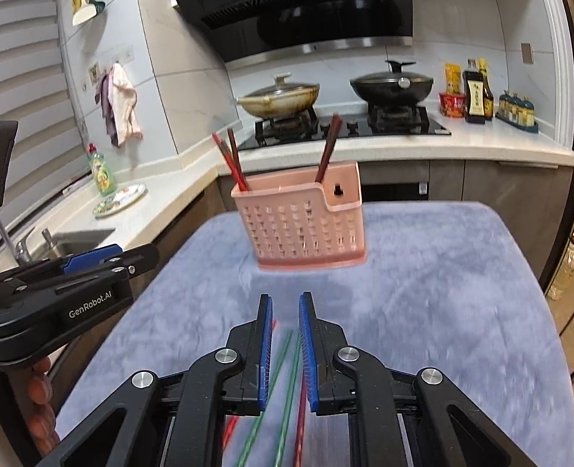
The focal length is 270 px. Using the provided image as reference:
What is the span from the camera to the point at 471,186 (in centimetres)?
70.5

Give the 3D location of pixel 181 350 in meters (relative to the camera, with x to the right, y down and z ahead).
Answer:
(-0.152, 0.167, 0.343)

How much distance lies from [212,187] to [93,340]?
23.86 inches

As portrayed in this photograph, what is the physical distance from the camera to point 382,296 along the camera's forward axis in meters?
0.354

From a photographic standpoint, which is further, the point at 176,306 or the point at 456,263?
the point at 176,306

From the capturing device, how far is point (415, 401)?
0.061 metres

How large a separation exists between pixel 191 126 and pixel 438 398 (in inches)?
42.77

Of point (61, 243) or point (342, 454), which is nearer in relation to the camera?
point (342, 454)

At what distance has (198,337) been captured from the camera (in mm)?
360

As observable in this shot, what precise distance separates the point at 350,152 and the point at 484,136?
19.66 inches

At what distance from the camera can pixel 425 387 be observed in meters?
0.060

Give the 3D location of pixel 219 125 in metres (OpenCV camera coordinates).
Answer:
(-0.309, -0.497, 1.156)

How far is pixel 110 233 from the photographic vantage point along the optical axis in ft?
1.897

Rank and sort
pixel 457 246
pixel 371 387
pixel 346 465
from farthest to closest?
pixel 457 246 > pixel 346 465 > pixel 371 387

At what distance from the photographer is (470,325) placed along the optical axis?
0.269 metres

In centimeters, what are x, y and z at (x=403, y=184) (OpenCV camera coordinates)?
(35.8, -14.9, 77.0)

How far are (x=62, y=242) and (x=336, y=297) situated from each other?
2.836 feet

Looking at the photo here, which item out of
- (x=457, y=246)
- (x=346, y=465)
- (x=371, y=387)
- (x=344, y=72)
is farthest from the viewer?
(x=344, y=72)

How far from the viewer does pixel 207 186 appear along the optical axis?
2.754ft

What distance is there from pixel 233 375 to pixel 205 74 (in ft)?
4.110

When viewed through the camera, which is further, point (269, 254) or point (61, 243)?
point (61, 243)

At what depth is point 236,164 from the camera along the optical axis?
418 mm

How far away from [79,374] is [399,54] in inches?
61.59
